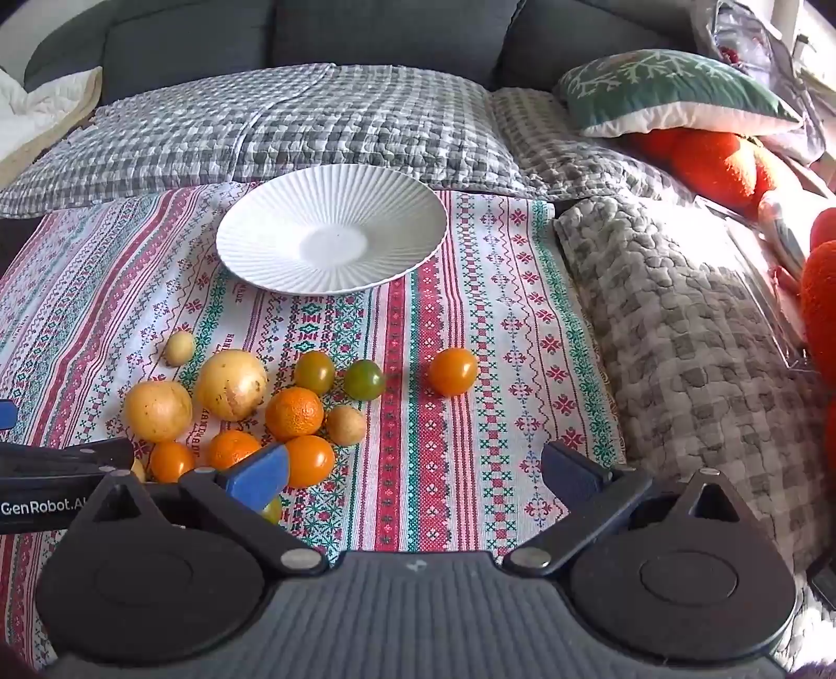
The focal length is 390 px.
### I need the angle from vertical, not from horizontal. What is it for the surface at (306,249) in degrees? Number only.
85

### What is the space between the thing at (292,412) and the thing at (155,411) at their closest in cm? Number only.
5

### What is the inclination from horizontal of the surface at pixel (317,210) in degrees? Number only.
25

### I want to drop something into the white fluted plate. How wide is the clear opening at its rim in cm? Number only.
20

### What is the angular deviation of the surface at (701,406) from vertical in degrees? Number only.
57

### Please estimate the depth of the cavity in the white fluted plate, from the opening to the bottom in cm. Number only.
3

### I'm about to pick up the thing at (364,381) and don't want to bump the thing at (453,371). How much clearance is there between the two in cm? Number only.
3

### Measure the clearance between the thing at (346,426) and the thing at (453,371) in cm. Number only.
5

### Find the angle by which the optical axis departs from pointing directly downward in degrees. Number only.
39

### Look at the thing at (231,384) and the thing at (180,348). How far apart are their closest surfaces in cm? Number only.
5

